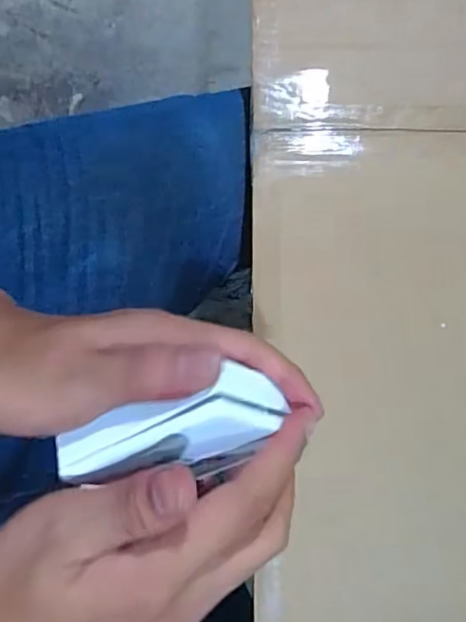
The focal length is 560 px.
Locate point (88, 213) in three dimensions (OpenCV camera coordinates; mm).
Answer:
(-102, -70, 394)

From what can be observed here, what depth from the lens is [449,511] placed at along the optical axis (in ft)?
1.394

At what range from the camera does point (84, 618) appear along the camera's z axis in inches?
9.02

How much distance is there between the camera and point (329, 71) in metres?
0.441

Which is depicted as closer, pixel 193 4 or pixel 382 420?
pixel 382 420

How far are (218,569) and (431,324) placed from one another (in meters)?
0.239

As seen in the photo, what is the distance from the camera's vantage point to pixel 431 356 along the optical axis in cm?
41.0

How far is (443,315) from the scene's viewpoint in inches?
16.18

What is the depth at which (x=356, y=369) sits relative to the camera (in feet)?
1.374

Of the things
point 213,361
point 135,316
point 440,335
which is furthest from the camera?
point 440,335

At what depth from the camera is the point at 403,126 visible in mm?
434

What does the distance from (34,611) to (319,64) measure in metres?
0.410

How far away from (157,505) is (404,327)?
0.263 meters

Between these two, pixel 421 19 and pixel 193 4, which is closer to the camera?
pixel 421 19

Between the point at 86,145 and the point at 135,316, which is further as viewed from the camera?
the point at 86,145

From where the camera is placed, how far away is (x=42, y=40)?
4.024 ft

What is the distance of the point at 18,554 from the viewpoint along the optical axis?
0.773ft

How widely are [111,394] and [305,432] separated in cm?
9.0

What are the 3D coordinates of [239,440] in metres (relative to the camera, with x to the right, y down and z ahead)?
(0.004, 0.057, 0.262)

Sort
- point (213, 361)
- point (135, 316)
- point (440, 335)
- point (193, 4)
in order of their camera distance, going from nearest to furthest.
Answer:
1. point (213, 361)
2. point (135, 316)
3. point (440, 335)
4. point (193, 4)

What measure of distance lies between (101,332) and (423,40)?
14.74 inches

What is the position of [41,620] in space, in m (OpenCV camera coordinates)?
(-0.071, 0.113, 0.229)
